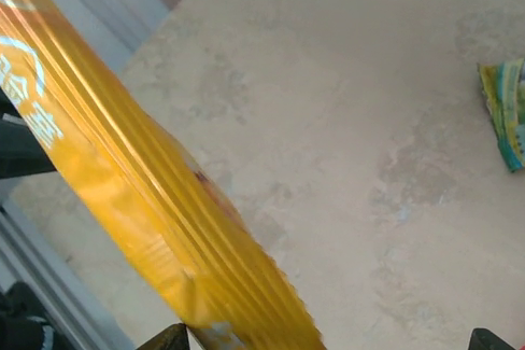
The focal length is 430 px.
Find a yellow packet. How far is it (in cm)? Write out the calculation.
Location: (175, 228)
Opposite edges: (124, 251), (208, 181)
Apparent size = sqrt((208 - 124)^2 + (251 - 181)^2) = 109 px
True size ≈ 2.3 cm
Distance from the camera = focal length * true size / apparent size = 430 * 2.3 / 109 = 9.1 cm
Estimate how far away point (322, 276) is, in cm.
46.1
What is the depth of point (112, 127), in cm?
7.8
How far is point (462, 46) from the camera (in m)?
0.518
